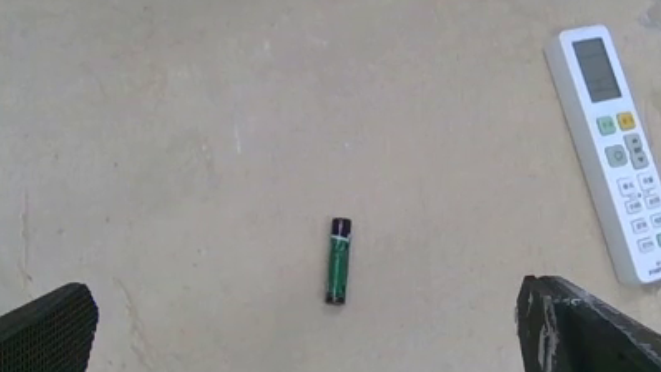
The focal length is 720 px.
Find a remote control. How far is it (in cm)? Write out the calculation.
Position in the image: (603, 123)
Opposite edges: (574, 28), (656, 279)
Size in pixels = sqrt((656 - 574)^2 + (279 - 28)^2) = 264 px
Actual size ≈ 14.8 cm
Distance from the camera = focal length * actual size / size in pixels = 720 * 14.8 / 264 = 40.4 cm
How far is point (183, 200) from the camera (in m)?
0.348
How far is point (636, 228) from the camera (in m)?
0.392
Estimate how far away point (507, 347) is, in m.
0.376
